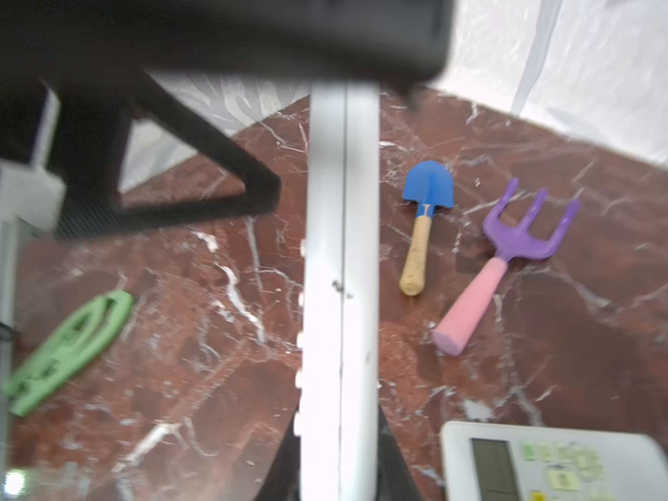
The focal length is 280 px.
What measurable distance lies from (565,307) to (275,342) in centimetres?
27.0

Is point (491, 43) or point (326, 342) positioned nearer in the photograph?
point (326, 342)

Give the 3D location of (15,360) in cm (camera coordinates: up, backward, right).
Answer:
(-11.3, -30.9, -35.1)

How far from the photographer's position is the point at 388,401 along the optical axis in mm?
230

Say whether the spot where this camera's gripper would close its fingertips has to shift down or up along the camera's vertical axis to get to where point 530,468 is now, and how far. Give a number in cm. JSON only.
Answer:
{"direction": "down", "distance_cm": 8.0}

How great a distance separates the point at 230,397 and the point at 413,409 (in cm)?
15.8

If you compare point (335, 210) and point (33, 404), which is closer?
point (335, 210)

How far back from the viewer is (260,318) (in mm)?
294

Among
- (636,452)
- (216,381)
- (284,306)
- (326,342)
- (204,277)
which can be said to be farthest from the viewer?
(204,277)

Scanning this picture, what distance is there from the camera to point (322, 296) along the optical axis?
57 mm

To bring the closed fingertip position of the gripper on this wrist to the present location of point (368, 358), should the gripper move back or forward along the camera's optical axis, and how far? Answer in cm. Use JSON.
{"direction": "back", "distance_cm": 3.7}

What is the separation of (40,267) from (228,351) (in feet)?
1.102

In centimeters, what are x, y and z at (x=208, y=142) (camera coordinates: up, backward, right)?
(4.0, -11.4, -5.1)

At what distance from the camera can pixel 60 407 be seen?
26.9 centimetres

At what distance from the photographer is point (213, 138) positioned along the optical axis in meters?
0.115

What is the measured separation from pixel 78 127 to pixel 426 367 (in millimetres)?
258

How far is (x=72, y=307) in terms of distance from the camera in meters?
0.342

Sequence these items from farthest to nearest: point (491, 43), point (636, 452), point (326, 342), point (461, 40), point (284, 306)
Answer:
point (461, 40), point (491, 43), point (284, 306), point (636, 452), point (326, 342)

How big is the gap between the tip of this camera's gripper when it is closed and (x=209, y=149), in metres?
0.104

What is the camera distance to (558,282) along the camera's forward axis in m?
0.270

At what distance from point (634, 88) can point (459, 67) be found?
0.809ft

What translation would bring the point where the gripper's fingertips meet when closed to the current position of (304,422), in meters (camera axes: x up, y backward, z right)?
(0.019, 0.038, -0.005)

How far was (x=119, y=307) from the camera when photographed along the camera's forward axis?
32.0cm

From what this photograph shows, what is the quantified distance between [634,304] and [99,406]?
0.493m

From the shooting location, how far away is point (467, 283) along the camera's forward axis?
0.282 meters

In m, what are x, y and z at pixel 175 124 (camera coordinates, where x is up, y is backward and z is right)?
(0.046, -0.110, -0.061)

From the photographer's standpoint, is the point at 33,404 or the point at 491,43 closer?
the point at 33,404
